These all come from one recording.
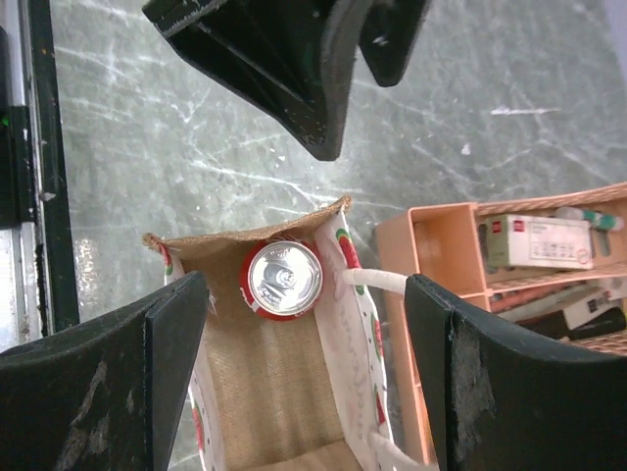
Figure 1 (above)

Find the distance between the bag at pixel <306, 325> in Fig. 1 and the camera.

Approx. 390 mm.

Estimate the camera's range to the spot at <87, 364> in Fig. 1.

Approx. 66 mm.

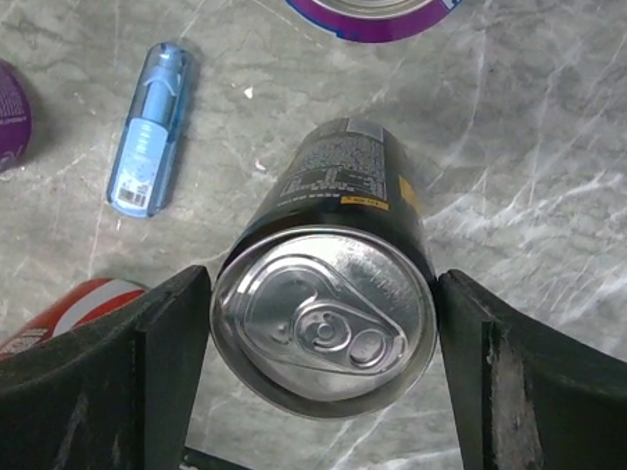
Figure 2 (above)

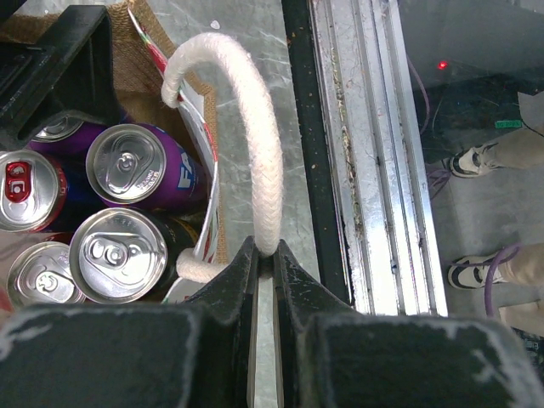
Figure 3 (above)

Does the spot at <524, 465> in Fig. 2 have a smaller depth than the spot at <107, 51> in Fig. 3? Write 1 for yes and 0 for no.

1

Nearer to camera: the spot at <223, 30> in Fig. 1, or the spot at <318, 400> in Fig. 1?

The spot at <223, 30> in Fig. 1.

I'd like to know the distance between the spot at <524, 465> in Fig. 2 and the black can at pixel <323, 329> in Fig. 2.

Approx. 59 mm.

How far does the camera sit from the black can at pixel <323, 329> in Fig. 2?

Approx. 133 mm.

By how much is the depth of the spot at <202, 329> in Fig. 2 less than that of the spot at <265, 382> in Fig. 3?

178 mm.

